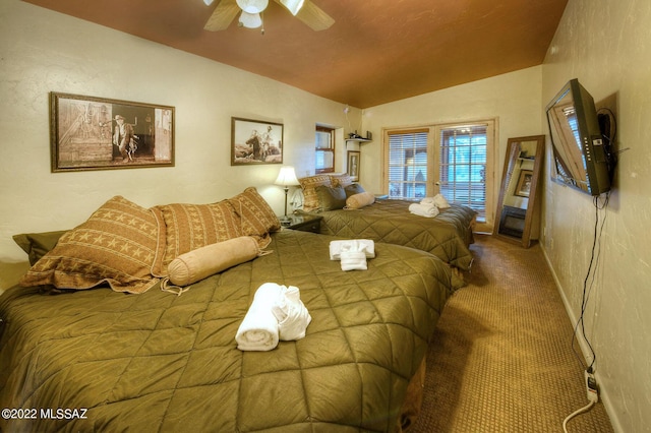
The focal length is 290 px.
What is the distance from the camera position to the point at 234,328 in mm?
1119

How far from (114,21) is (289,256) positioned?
1.97 meters

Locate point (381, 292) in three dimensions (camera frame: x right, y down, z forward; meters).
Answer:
(0.28, 0.37, 1.40)

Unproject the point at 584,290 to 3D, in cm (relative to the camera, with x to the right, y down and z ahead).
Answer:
(175, 50, 195)

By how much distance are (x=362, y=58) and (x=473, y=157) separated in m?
2.69

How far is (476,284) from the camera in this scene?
9.74ft

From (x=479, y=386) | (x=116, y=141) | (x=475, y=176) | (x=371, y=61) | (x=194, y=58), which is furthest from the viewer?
(x=475, y=176)

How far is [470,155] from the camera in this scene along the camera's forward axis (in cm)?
480

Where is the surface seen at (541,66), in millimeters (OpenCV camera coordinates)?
(3089, -2144, 4102)

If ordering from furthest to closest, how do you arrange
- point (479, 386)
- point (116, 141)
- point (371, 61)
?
1. point (371, 61)
2. point (116, 141)
3. point (479, 386)

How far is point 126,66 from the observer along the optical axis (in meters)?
2.08

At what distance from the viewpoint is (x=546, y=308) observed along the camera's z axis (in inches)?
97.0

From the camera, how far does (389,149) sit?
5.54m

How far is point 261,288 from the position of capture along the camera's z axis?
49.3 inches

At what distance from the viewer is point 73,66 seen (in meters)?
1.84

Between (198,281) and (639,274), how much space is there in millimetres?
2021

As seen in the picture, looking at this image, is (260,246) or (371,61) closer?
(260,246)

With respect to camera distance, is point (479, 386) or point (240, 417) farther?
point (479, 386)

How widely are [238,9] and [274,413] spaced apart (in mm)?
1998

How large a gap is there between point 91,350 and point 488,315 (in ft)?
8.42

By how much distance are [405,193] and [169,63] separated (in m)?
4.30

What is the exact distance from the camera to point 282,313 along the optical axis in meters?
1.06

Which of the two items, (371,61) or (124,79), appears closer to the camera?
(124,79)
